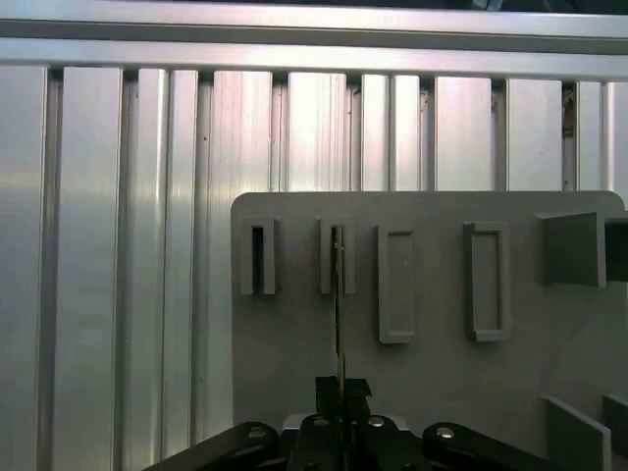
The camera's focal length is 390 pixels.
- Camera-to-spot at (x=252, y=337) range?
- 19.7 centimetres
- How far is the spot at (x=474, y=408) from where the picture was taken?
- 19.9 centimetres
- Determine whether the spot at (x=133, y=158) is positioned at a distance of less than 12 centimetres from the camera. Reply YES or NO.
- NO
